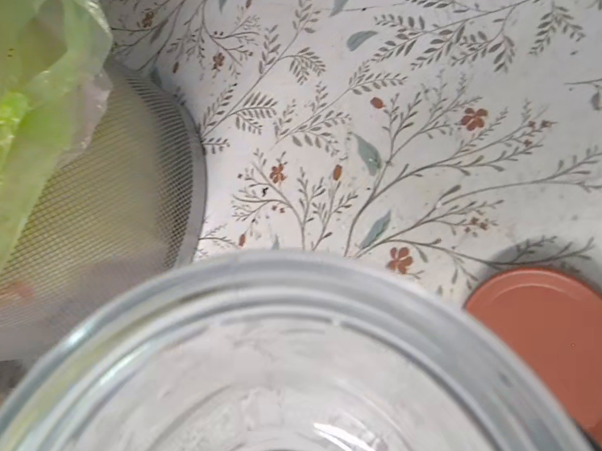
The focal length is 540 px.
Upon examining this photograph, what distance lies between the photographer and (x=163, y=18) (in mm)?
478

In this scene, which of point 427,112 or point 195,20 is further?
point 195,20

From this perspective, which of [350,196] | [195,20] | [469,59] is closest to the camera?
[469,59]

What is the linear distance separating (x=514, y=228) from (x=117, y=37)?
15.74 inches

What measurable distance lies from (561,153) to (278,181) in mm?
183

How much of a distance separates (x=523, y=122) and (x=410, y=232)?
0.088 meters

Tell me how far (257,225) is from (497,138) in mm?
172

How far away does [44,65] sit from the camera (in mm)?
265

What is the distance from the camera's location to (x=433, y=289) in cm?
32.2

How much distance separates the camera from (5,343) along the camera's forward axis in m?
0.340

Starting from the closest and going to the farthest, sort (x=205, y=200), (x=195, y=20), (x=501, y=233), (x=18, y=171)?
(x=18, y=171)
(x=501, y=233)
(x=205, y=200)
(x=195, y=20)

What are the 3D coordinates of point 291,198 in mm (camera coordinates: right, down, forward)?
(-8, -20, 381)

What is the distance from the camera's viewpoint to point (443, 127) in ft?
1.086

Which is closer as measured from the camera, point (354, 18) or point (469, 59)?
point (469, 59)

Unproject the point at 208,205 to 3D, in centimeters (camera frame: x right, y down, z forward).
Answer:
(-7.2, -1.7, 41.8)

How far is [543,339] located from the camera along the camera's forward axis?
277mm

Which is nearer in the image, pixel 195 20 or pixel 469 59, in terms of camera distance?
pixel 469 59

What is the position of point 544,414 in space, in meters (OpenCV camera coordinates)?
(0.032, 0.022, 0.077)

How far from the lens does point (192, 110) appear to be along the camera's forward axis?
44.3 centimetres

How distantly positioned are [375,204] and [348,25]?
12.5 centimetres

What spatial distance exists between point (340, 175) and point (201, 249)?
123mm

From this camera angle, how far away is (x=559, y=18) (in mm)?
304

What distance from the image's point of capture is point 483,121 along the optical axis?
32.0 cm
